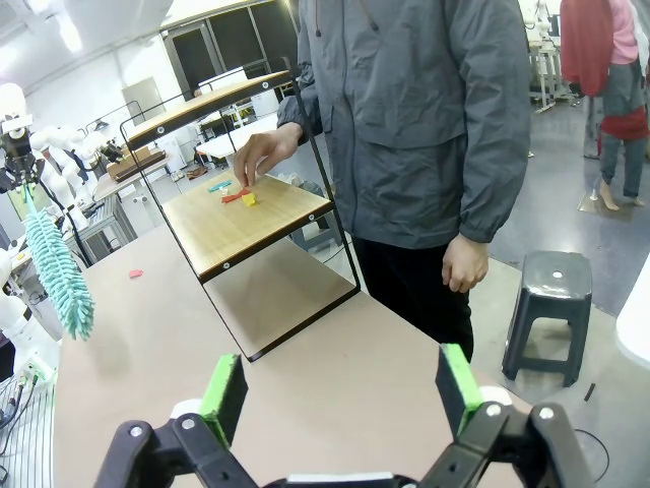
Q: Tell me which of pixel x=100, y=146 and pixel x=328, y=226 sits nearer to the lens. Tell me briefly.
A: Of pixel x=100, y=146 and pixel x=328, y=226, the one in front from the camera's view is pixel x=100, y=146.
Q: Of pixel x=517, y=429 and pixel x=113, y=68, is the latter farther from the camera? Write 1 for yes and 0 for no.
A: 1
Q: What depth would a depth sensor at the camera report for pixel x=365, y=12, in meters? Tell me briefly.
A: From the viewpoint of this photo, pixel x=365, y=12 is 0.49 m away.
